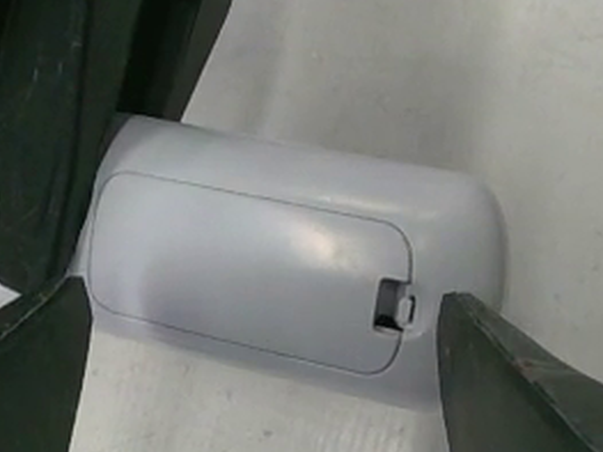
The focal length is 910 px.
### Tell me the distance between the camera and the spot at pixel (166, 271).
6.5 in.

### What is the true 3D distance from the spot at pixel (3, 423) to the spot at pixel (480, 329)?
2.5 in.

### What's the range from the camera to the spot at pixel (262, 33)?
13.9 in.

### ok so the spot at pixel (549, 90) and the spot at pixel (480, 329), which one is further away from the camera in this shot
The spot at pixel (549, 90).

### Estimate the camera's range to the spot at pixel (131, 411).
13.0 in.

### Can you estimate how far the spot at pixel (262, 33) is from the spot at pixel (131, 411)?
6.0 in.

### Along the viewing direction, how far away is the spot at pixel (3, 423)?
4.3 in.

### I need the actual distance from the spot at pixel (539, 304) to the spot at pixel (166, 271), not the on-screen one.
6.7 in.

